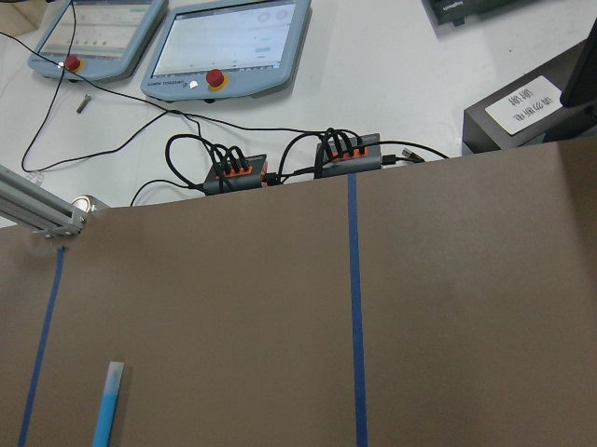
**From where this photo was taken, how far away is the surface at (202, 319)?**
48 centimeters

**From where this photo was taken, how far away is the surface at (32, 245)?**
61 centimeters

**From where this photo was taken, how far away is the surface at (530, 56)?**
60 centimeters

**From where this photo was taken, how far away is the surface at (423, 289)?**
42 centimeters

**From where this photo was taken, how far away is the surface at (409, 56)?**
66 centimeters

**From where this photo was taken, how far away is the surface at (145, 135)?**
77 centimeters

